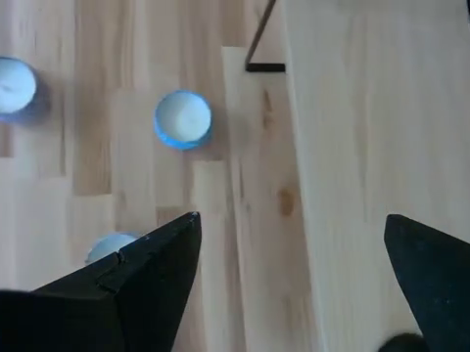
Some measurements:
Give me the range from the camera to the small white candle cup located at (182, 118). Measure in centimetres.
34.7 centimetres.
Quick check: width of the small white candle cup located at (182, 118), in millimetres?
60 millimetres.
